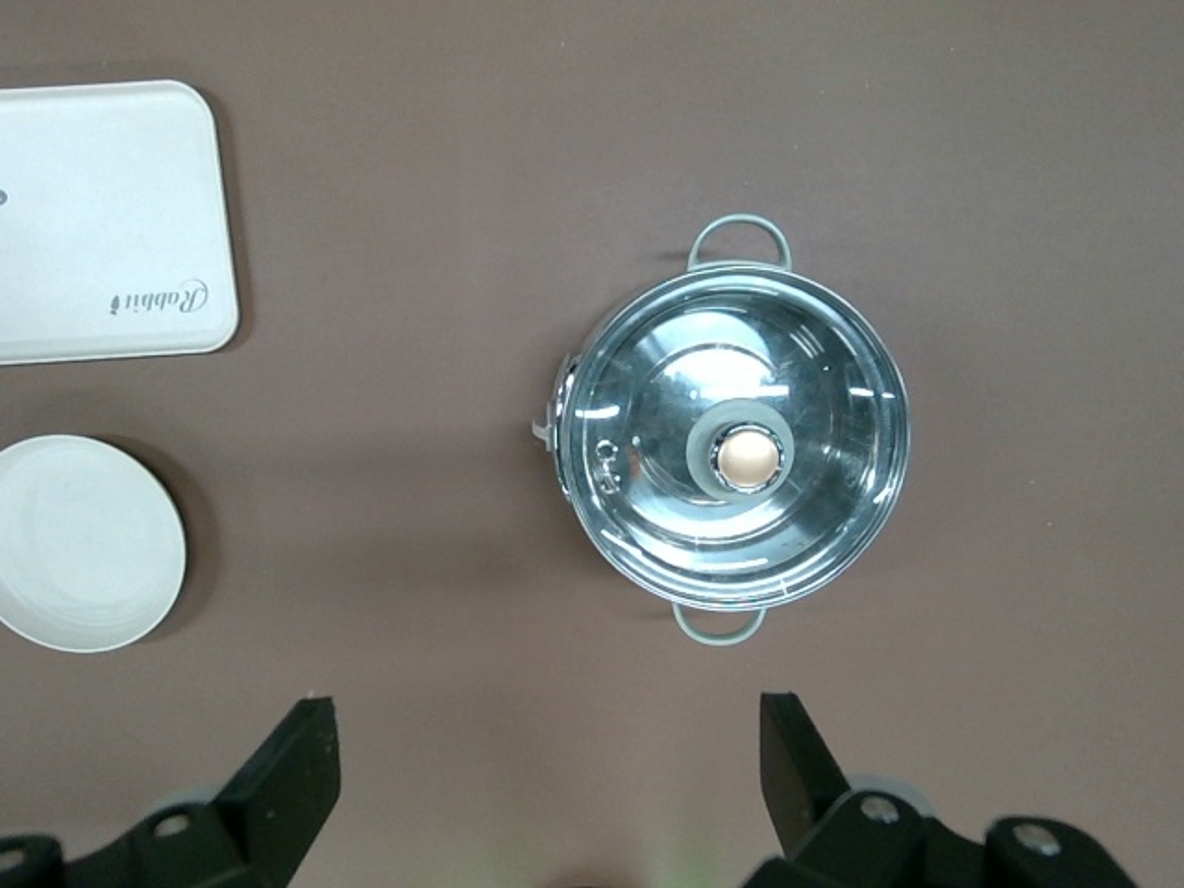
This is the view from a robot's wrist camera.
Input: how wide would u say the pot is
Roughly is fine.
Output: Around 248 millimeters.
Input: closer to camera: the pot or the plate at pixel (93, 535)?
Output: The pot.
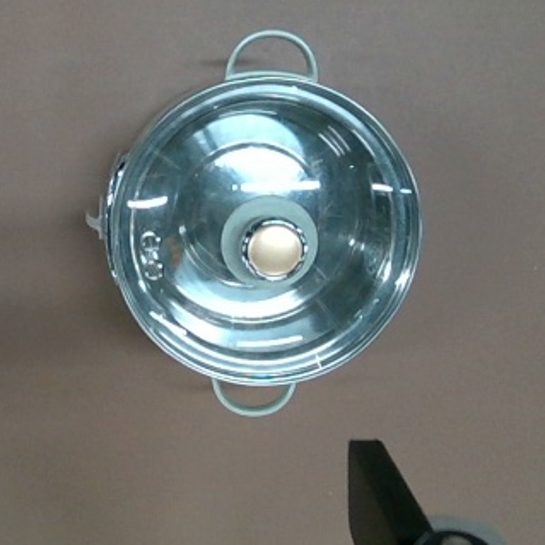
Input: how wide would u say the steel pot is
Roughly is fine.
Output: Around 248 millimeters.
